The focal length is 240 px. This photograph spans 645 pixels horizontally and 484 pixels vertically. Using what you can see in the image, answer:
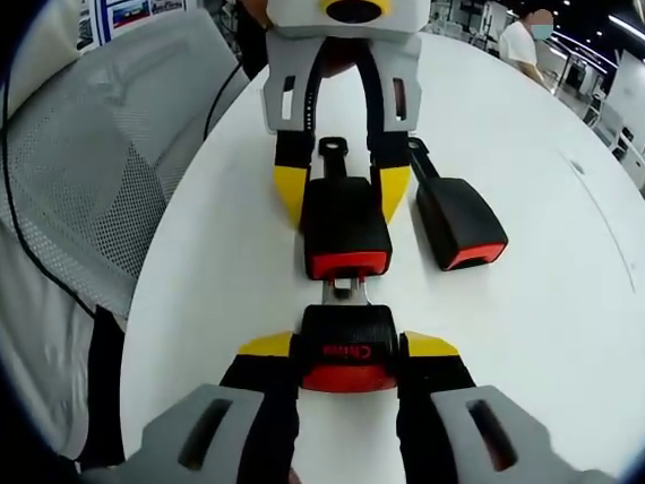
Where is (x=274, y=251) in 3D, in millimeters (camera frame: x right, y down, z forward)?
(-34, 7, 166)

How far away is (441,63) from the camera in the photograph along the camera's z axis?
0.477m

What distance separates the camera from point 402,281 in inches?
5.95

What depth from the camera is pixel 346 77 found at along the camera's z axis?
368 mm

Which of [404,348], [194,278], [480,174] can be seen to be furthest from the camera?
[480,174]

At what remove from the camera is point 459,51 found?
660 millimetres

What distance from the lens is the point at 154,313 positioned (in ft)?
0.451

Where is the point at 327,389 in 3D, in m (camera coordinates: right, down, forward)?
(0.001, 0.072, 0.101)

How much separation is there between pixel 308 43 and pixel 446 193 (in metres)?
0.137

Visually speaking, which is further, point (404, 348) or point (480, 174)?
point (480, 174)

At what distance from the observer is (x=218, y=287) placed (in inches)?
5.93

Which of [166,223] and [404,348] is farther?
[166,223]

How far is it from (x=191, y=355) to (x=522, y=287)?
245 millimetres

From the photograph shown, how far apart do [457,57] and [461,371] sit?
978 mm

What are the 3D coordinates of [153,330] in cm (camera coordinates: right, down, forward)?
(-12.0, 6.3, 13.0)

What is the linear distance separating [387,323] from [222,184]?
0.184m

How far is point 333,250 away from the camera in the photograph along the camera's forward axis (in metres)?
0.129

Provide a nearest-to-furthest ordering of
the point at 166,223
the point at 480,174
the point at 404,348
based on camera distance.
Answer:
the point at 404,348 < the point at 166,223 < the point at 480,174

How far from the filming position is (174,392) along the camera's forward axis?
0.108 m

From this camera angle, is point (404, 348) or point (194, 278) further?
point (194, 278)

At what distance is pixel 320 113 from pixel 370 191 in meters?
0.184

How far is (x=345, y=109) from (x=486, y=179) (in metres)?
0.199

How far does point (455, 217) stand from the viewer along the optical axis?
0.142 meters
